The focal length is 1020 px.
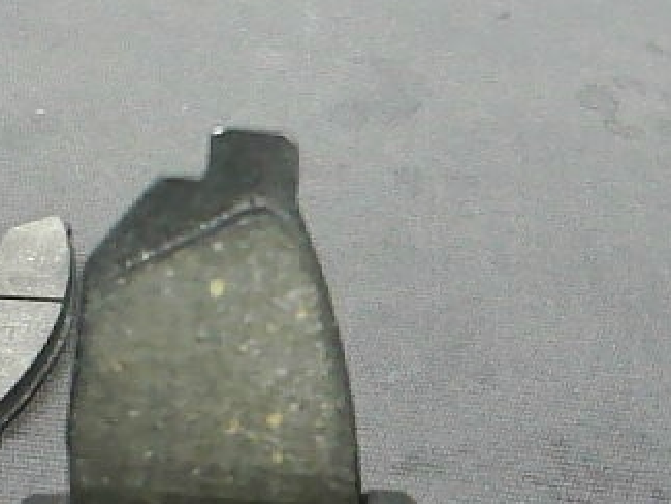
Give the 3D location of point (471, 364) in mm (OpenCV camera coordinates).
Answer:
(52, 43, 399)

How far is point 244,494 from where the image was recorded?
0.112 metres

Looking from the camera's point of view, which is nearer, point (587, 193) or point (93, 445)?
point (93, 445)

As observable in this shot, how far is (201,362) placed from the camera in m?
0.117

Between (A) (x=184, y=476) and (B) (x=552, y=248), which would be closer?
(A) (x=184, y=476)

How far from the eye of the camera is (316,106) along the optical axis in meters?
0.513

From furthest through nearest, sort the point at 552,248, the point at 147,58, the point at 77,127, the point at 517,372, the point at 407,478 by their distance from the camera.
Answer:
the point at 147,58 > the point at 77,127 > the point at 552,248 > the point at 517,372 > the point at 407,478

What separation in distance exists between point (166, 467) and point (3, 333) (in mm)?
283

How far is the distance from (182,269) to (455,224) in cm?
34.3

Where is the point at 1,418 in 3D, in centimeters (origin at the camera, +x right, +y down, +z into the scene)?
(-12.1, 6.0, 35.8)

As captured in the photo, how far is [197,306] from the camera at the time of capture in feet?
0.391

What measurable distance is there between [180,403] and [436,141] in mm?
392

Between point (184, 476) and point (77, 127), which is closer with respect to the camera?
point (184, 476)

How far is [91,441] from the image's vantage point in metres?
0.114

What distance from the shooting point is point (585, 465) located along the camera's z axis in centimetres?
36.9

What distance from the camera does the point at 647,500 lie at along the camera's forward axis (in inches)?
14.20

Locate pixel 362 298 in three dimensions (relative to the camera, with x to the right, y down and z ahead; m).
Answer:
(0.011, 0.019, 0.420)

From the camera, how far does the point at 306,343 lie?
0.118 m

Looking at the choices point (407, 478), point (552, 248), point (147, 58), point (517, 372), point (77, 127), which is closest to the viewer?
point (407, 478)

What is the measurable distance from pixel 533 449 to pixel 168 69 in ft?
0.905

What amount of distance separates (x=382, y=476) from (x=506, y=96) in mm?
238

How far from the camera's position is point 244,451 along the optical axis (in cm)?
11.3

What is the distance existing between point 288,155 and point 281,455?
1.69 inches
